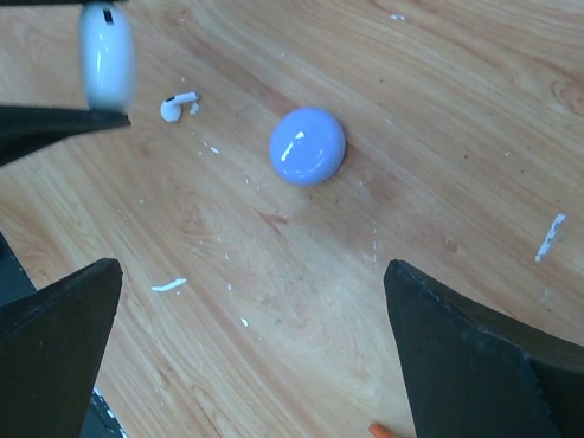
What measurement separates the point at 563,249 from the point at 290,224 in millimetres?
152

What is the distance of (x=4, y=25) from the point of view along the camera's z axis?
49.0cm

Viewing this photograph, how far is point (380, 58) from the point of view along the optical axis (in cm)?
28.7

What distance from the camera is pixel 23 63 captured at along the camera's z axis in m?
0.47

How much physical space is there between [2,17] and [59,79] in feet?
0.48

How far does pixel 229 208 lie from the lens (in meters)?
0.33

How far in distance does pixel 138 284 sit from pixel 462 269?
238mm

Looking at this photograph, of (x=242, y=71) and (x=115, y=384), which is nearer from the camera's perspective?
(x=242, y=71)

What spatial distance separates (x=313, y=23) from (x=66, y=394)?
0.28 m

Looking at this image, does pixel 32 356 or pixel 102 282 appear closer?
pixel 32 356

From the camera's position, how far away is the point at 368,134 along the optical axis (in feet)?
0.93

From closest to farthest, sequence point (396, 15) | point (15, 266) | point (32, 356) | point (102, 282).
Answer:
point (32, 356), point (102, 282), point (396, 15), point (15, 266)

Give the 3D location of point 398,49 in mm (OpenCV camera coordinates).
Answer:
(65, -104, 282)

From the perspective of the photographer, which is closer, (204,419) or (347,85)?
(347,85)

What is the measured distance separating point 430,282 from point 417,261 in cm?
14.3

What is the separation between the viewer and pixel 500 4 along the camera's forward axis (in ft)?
0.85

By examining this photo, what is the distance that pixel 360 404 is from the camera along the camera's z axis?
0.27 meters

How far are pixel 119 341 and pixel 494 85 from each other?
1.043 ft

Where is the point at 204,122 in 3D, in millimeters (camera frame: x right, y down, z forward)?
(-66, -73, 344)

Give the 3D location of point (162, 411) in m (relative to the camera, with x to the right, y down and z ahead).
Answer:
(-0.094, 0.140, 0.333)

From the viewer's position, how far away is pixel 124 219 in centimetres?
37.1

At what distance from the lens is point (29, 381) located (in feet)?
0.30

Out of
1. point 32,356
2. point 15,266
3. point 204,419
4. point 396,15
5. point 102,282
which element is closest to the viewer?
point 32,356
